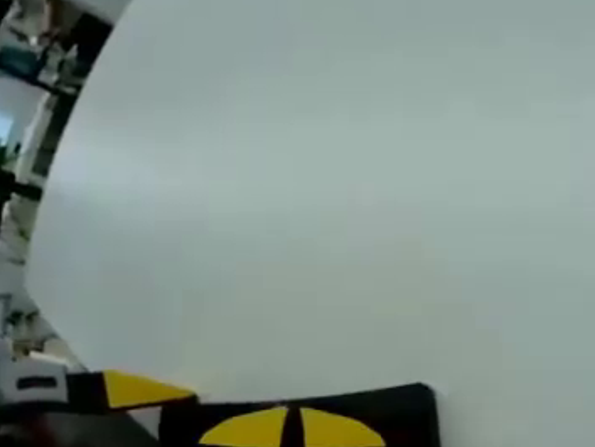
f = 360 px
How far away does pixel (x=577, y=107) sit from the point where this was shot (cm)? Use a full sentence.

In camera coordinates, pixel (x=577, y=107) has a depth of 10.1cm.

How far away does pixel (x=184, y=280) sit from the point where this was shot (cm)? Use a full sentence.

In camera coordinates, pixel (x=184, y=280) has a depth of 21.6cm.

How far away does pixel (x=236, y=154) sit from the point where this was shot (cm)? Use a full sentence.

In camera coordinates, pixel (x=236, y=154) has a depth of 21.9cm.

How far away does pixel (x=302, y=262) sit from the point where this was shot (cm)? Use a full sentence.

In camera coordinates, pixel (x=302, y=262) has a depth of 16.4cm.

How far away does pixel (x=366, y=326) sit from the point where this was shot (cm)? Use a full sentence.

In camera coordinates, pixel (x=366, y=326) has a depth of 13.5cm.

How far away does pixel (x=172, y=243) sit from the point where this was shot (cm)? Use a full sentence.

In camera coordinates, pixel (x=172, y=243) has a depth of 23.7cm.

